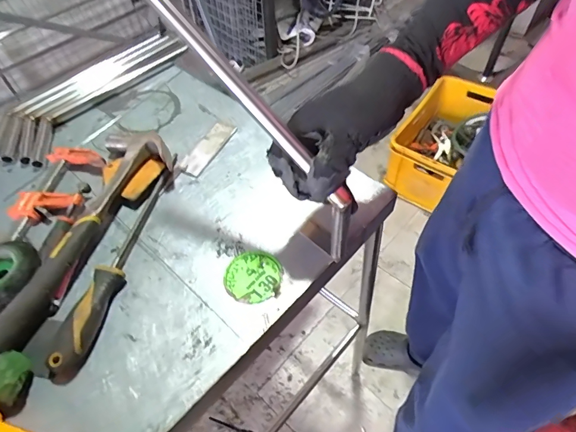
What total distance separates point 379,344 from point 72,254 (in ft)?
3.253

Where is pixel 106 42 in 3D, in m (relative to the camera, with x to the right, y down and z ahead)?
(-0.994, -0.948, 2.107)

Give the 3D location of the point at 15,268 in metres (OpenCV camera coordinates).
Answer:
(-0.292, 0.056, 0.412)

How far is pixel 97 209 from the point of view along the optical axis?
1.567 feet

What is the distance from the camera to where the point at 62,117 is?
0.623 m

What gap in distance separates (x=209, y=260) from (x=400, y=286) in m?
1.035

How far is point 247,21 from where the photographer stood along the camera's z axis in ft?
7.025

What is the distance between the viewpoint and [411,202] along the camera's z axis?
5.050 ft

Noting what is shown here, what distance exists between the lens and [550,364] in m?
0.431

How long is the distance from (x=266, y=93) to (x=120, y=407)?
6.547 ft

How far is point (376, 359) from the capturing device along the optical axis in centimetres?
117.8

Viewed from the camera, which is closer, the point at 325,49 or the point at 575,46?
the point at 575,46

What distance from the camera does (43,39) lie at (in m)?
1.823

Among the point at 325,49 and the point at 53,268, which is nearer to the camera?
the point at 53,268

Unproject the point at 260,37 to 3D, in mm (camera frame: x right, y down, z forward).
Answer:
(-162, -1063, 2300)

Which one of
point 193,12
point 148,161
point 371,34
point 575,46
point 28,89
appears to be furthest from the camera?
point 371,34

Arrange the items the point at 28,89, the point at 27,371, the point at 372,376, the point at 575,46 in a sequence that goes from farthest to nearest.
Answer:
the point at 28,89, the point at 372,376, the point at 27,371, the point at 575,46

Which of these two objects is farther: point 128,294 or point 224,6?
point 224,6

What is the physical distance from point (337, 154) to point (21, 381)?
36.1 centimetres

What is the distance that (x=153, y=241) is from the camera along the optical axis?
0.478 metres

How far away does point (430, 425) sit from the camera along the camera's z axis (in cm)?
60.0

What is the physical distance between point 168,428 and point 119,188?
0.295 m

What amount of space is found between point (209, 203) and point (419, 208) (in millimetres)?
1220
